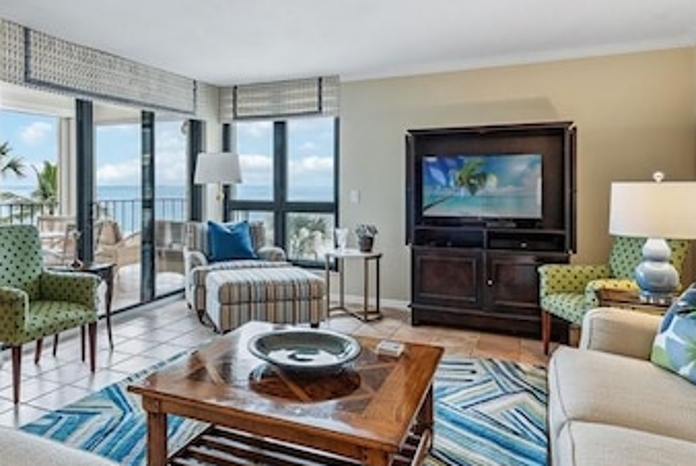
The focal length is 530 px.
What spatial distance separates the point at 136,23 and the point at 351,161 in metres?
2.56

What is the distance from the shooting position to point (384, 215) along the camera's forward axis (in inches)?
208

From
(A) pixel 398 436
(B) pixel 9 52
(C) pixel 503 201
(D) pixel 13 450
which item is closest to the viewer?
(D) pixel 13 450

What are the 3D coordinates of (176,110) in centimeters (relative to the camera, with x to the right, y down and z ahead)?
(-172, -122, 495)

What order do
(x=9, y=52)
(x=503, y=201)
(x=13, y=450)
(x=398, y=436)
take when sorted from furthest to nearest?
1. (x=503, y=201)
2. (x=9, y=52)
3. (x=398, y=436)
4. (x=13, y=450)

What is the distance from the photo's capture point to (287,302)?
13.5 feet

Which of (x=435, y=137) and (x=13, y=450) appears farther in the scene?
(x=435, y=137)

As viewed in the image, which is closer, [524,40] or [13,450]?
[13,450]

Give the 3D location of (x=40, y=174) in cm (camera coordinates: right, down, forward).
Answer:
(-357, -68, 562)

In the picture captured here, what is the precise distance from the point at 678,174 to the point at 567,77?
1.10 metres

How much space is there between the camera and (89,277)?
3265mm

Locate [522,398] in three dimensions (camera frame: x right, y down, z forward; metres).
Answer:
(0.93, 0.90, 3.26)

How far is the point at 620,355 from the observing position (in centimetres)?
269

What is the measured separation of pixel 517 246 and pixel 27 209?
16.0 ft

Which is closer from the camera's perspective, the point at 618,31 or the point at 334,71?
the point at 618,31

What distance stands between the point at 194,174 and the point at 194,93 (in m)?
0.84

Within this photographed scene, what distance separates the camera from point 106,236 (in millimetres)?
4611

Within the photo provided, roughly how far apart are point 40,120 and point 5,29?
2754mm

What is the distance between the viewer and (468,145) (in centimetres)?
467

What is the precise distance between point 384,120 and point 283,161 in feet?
4.01

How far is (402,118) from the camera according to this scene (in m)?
5.09

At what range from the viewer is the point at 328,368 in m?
2.13

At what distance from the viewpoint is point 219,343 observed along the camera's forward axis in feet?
8.18
